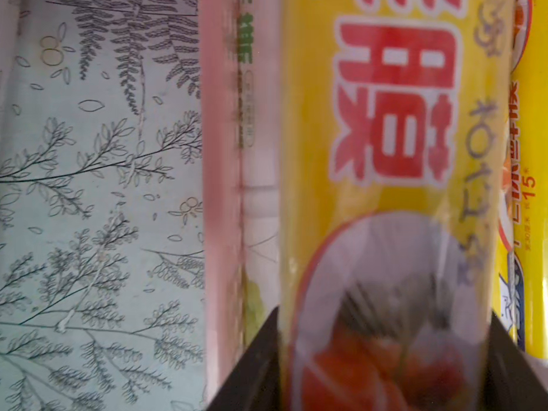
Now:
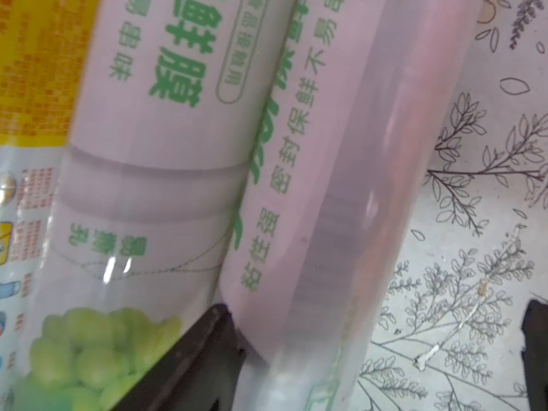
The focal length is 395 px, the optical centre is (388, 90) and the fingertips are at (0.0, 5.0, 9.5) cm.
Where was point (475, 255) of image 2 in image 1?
[88, 233]
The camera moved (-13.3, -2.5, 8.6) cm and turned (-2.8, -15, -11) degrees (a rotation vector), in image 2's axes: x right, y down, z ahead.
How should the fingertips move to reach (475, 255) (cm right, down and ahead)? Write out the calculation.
Match in image 1: (88, 233)
Lens distortion: small
Corrected for the turn = (88, 233) rotated by (2.8, 15, 11) degrees = (213, 151)
Shift in x = 213 - 475 = -262 px
Pixels from centre = 213 - 388 = -175 px
Depth = (focal length * move right - pixels from centre * move ahead) / shift = (395 * (-13.3) - (-175) * 8.6) / (-262) = (-5253.5 - (-1505)) / (-262) = -3748.5 / (-262) = 14.3 cm
Right of the camera ≈ 3.1 cm
Down from the camera ≈ 5.6 cm
Offset = (right, down, depth) - fingertips = (3.1, 5.6, 14.3) - (0.0, 5.0, 9.5) = (3.1, 0.6, 4.8) cm
If I closed now, would that point be between the fingertips? no
